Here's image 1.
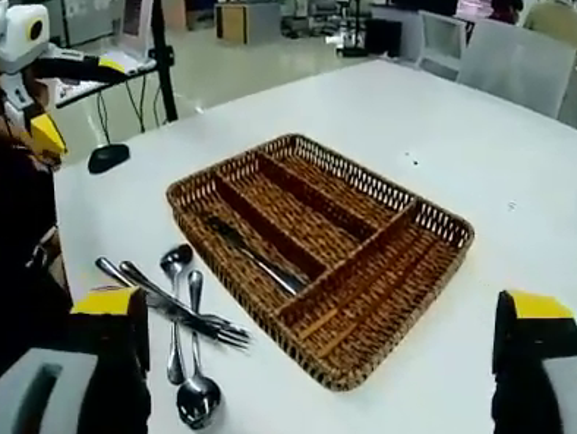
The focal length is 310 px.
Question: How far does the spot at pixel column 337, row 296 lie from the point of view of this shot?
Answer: Somewhere near 33.4 centimetres.

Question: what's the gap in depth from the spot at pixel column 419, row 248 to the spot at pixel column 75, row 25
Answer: Roughly 405.6 centimetres farther from the camera.

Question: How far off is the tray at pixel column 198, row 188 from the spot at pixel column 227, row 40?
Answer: 558.5 centimetres

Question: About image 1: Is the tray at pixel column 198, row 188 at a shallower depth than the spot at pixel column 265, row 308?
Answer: No

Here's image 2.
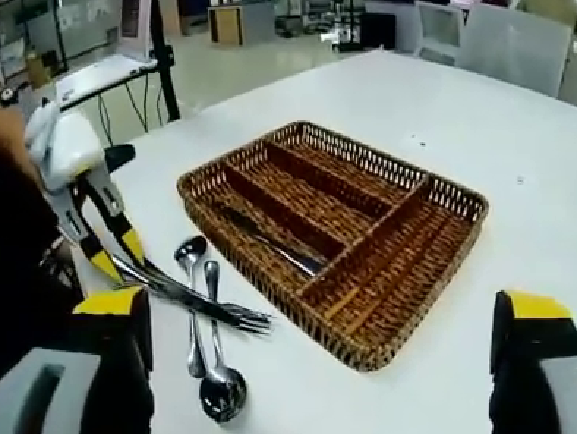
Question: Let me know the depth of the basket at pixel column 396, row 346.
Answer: The camera is 23.9 centimetres from the basket at pixel column 396, row 346.

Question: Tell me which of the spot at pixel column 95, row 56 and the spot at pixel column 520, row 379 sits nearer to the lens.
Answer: Going with the spot at pixel column 520, row 379.

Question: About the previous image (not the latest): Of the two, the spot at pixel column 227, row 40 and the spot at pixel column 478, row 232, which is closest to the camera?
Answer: Going with the spot at pixel column 478, row 232.

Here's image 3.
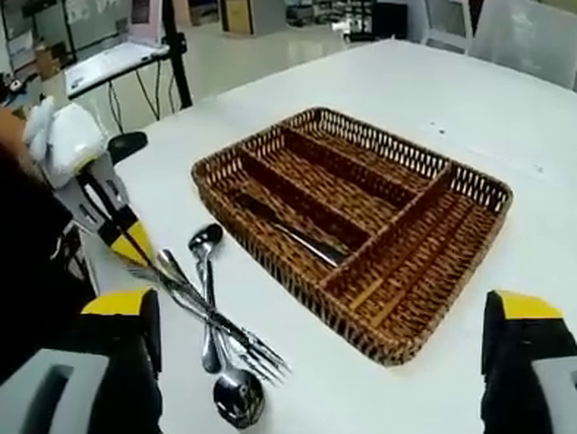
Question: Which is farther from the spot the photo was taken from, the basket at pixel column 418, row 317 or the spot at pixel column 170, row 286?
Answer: I'd go with the spot at pixel column 170, row 286.

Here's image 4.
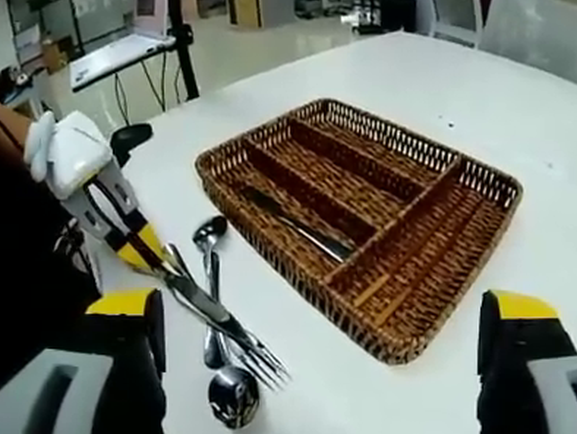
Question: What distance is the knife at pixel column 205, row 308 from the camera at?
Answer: Approximately 29.4 centimetres.

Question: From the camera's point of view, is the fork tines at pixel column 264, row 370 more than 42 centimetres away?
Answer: No

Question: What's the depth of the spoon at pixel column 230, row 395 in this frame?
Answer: About 20.9 centimetres.

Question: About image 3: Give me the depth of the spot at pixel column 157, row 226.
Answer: The camera is 40.2 centimetres from the spot at pixel column 157, row 226.

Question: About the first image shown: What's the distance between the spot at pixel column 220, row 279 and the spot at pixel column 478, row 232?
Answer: Roughly 36.1 centimetres.

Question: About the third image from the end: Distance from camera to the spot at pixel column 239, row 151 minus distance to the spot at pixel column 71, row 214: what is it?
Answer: Around 19.9 centimetres deeper.

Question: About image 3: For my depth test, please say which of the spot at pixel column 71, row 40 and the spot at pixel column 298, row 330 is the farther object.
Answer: The spot at pixel column 71, row 40 lies farther out.

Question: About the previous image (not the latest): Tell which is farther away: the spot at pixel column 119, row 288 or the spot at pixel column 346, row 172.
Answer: The spot at pixel column 346, row 172, I'd say.

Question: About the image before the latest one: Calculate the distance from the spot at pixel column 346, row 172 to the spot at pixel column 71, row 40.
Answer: Straight line: 715.7 centimetres.

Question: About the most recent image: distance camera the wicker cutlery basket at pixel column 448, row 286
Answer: Its depth is about 27.2 centimetres.

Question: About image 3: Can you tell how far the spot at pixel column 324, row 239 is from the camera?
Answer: About 35.1 centimetres from the camera.

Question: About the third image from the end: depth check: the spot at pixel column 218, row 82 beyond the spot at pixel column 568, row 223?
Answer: Yes

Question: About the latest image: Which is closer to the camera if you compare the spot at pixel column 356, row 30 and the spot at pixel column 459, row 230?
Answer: The spot at pixel column 459, row 230, I think.

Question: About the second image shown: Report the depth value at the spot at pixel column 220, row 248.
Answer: The spot at pixel column 220, row 248 sits about 37.6 centimetres away.

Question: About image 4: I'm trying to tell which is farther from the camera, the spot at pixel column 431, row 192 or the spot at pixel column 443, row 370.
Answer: The spot at pixel column 431, row 192 is further away.

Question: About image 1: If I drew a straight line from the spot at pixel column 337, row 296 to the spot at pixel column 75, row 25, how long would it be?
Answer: I get 731.6 centimetres.

